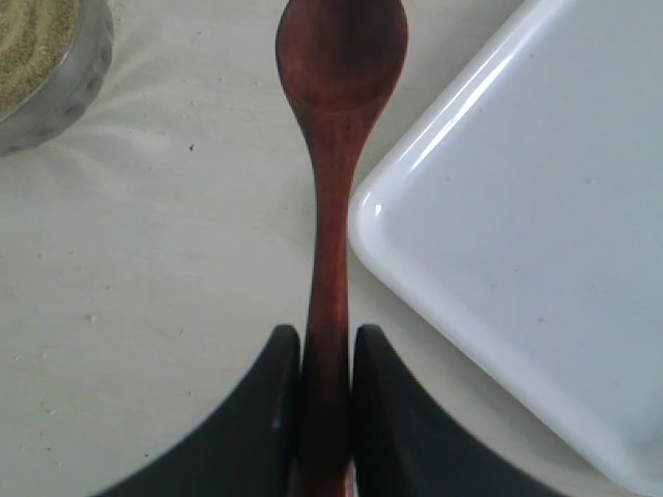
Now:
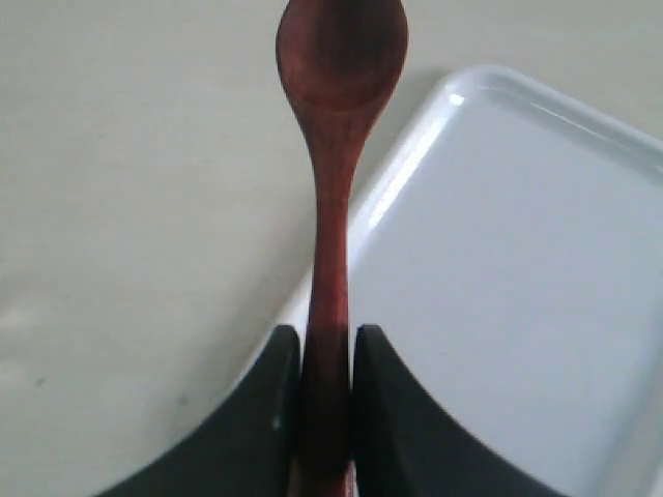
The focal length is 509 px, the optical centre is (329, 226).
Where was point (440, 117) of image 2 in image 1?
out of view
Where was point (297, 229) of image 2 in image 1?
[461, 57]
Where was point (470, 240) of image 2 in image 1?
[642, 90]
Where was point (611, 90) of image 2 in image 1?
out of view
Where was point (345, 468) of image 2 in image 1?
on the gripper
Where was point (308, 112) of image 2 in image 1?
moved
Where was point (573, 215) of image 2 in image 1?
out of view
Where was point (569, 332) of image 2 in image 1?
out of view
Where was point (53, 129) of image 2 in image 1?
out of view
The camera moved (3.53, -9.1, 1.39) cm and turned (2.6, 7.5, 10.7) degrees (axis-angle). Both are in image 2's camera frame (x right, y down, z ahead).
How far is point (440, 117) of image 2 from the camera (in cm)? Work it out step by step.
In image 1: out of view, so can't triangulate
Depth by eye ~ 29.4 cm
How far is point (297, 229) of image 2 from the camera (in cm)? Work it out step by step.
In image 1: (461, 57)
Lens distortion: small
With the camera's turn undone = (461, 57) rotated by (-2.6, -7.5, -10.7) degrees = (361, 71)
Parallax in y = 71 - 229 = -158 px
Pixels from centre = 71 - 226 = -155 px
Depth = (focal length * move down - pixels from centre * move ahead) / parallax = (509 * (-9.1) - (-155) * 1.39) / (-158) = (-4631.9 - (-215.45)) / (-158) = -4416.45 / (-158) = 28.0 cm
